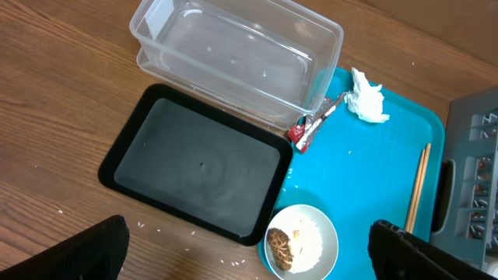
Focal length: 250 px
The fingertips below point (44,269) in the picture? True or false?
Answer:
false
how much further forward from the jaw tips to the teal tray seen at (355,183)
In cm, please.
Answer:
32.3 centimeters
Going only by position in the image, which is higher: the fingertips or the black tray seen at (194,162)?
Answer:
the black tray seen at (194,162)
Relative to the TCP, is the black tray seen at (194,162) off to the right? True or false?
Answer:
false
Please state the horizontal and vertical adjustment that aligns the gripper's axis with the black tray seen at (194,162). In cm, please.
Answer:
9.3 centimeters to the left and 15.0 centimeters down
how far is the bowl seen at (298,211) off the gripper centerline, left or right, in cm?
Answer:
8.5 centimeters to the right
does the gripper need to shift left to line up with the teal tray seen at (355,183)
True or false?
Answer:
false
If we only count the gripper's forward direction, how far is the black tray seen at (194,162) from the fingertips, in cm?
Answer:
30.0 centimeters
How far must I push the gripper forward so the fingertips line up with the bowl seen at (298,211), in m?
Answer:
0.268 meters
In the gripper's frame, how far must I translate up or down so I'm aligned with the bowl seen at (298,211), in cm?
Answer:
22.9 centimeters down
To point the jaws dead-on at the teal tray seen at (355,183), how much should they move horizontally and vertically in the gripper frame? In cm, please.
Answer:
20.0 centimeters to the right and 21.1 centimeters down
